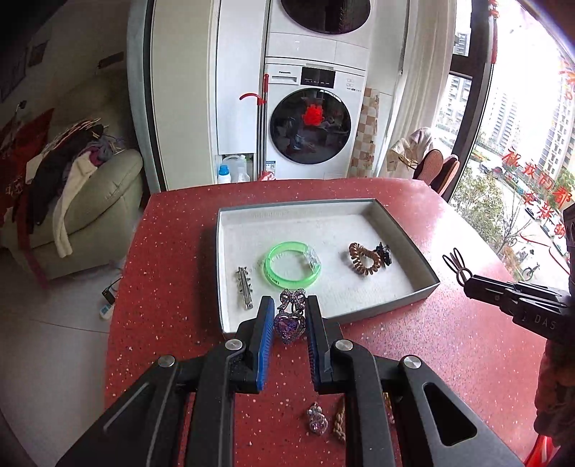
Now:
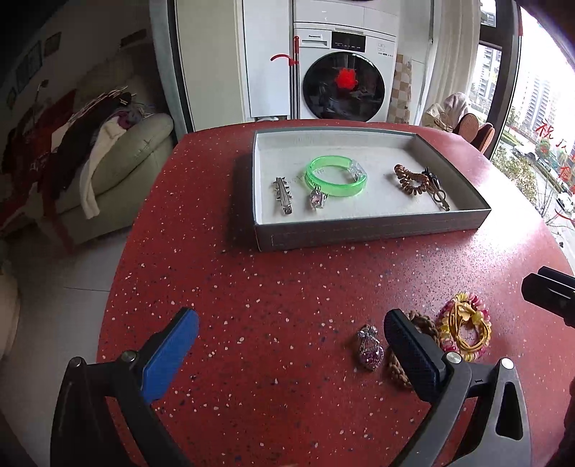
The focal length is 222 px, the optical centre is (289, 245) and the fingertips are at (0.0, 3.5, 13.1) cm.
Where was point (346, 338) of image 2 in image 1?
[299, 412]
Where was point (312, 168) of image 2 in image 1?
[270, 259]
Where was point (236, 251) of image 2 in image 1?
[208, 342]
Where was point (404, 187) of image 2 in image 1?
[357, 267]
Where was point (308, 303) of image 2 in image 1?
[269, 387]
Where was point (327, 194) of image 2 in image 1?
[283, 290]
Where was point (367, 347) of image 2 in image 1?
[315, 420]
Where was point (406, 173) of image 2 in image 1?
[360, 251]
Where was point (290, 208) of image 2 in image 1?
[251, 302]
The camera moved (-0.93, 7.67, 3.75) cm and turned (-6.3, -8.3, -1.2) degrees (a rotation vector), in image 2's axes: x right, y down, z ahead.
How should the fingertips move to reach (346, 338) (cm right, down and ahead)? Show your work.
In image 1: (299, 412)
Lens distortion: too large to triangulate
Depth: about 15.0 cm
Right of the camera: about 4.2 cm
Down from the camera: about 6.9 cm
Offset = (right, down, depth) - fingertips = (4.2, 6.9, 15.0) - (0.0, 3.5, 13.1) = (4.2, 3.4, 1.9) cm
If I closed now, would that point be between the fingertips? no
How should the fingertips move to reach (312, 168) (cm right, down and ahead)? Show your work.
In image 1: (270, 259)
Lens distortion: small
Corrected for the turn = (270, 259) rotated by (6.3, 8.3, 1.2) degrees = (302, 234)
Shift in y = 234 - 168 = 66 px
Pixels from centre = 234 - 245 = -11 px
Depth = (focal length * move down - pixels from centre * move ahead) / shift = (222 * 7.67 - (-11) * 3.75) / 66 = (1702.74 - (-41.25)) / 66 = 1743.99 / 66 = 26.4 cm
Right of the camera: about 2.8 cm
Down from the camera: about -9.6 cm
Offset = (right, down, depth) - fingertips = (2.8, -9.6, 26.4) - (0.0, 3.5, 13.1) = (2.8, -13.1, 13.3) cm
If I closed now, would that point be between the fingertips? no
